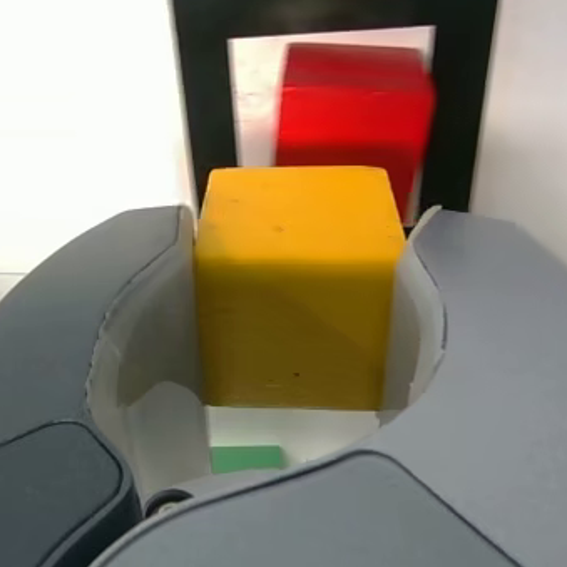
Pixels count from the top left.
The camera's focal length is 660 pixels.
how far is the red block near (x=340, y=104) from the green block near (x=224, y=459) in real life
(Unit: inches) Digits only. 8.0
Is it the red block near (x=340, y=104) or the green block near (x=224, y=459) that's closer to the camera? red block
